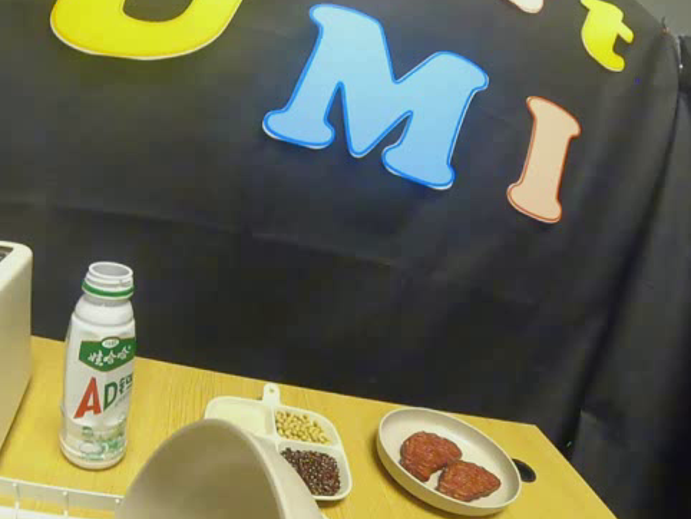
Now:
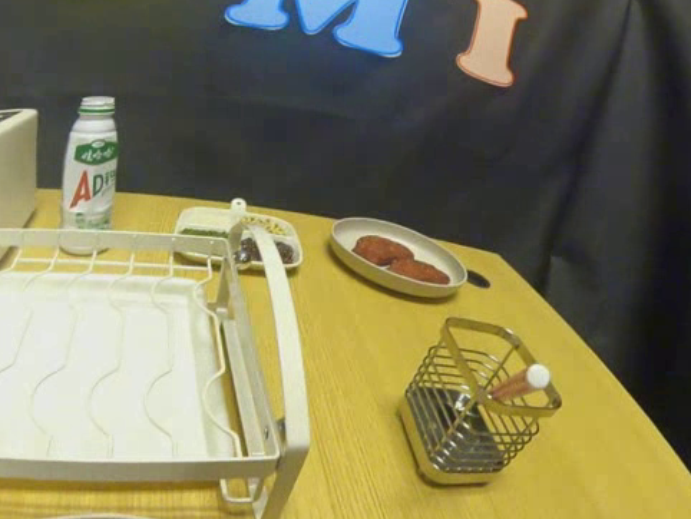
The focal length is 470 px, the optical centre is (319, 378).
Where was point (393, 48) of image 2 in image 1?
[444, 177]
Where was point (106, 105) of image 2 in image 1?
[122, 284]
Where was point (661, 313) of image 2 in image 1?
[687, 466]
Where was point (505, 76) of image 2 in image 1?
[553, 210]
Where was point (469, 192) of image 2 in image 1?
[505, 348]
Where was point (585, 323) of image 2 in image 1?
[610, 483]
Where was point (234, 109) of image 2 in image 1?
[265, 252]
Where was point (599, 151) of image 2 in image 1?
[635, 293]
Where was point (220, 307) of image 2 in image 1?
out of view
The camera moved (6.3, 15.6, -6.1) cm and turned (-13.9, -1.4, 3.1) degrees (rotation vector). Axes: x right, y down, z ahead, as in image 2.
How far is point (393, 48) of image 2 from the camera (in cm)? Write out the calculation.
Match in image 1: (444, 177)
Lens distortion: too large to triangulate
Depth ≈ 64.1 cm
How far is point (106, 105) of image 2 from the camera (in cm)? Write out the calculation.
Match in image 1: (122, 284)
Lens distortion: too large to triangulate
Depth ≈ 33.4 cm
